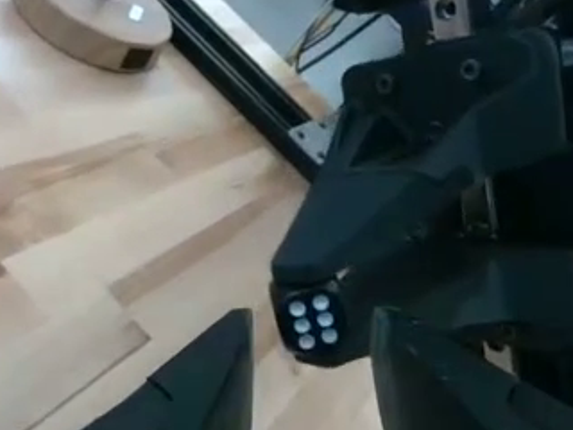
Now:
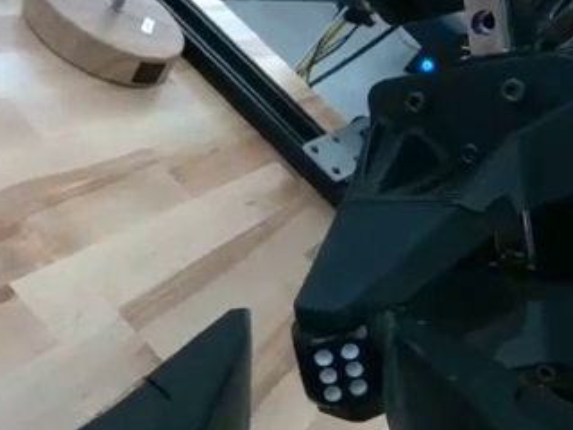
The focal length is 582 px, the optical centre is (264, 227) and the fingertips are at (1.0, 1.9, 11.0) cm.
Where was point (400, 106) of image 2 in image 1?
[371, 88]
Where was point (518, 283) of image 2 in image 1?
[478, 246]
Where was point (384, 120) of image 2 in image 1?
[356, 102]
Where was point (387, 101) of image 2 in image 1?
[359, 83]
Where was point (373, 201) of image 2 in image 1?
[345, 173]
